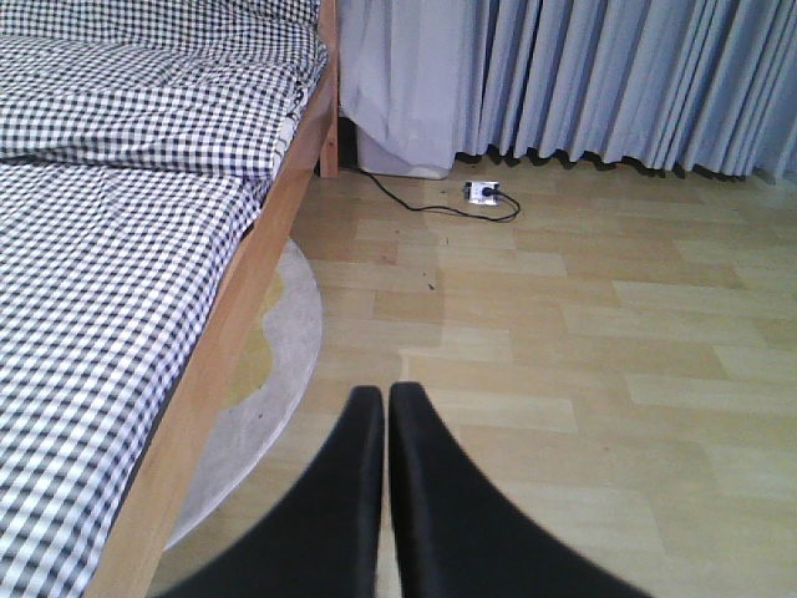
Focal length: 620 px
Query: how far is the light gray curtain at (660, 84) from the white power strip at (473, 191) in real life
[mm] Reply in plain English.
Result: That's roughly 754 mm.
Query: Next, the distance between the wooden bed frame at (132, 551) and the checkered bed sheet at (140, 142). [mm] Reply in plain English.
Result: 688 mm or so.
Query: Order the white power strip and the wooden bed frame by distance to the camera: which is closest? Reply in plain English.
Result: The wooden bed frame sits closer.
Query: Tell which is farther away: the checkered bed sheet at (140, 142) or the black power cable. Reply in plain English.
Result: The black power cable is farther.
